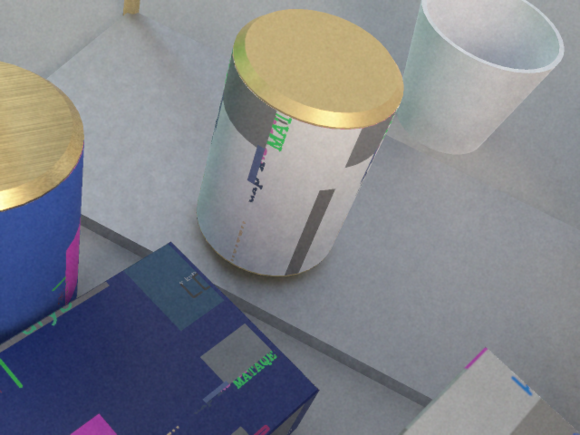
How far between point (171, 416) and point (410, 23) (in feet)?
1.28

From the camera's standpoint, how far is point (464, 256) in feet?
1.32

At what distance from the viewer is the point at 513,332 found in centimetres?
37.8

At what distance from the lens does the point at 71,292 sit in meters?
0.31

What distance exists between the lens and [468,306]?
38.1cm

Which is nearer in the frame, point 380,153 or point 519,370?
point 519,370

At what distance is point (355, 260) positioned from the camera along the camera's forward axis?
1.254 feet

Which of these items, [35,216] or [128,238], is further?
[128,238]

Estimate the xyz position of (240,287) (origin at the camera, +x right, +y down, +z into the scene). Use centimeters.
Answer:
(-2.4, 3.4, 35.4)

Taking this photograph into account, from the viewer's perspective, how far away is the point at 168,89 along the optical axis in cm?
43.1

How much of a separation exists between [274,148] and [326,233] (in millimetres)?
65

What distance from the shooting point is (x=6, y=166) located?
9.35 inches

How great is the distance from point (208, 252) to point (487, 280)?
0.15 metres

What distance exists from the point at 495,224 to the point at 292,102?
0.638ft

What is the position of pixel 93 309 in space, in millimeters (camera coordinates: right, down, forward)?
(-79, 37, 292)

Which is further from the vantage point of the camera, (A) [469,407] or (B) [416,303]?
(B) [416,303]

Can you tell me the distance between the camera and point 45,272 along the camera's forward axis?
0.27 meters
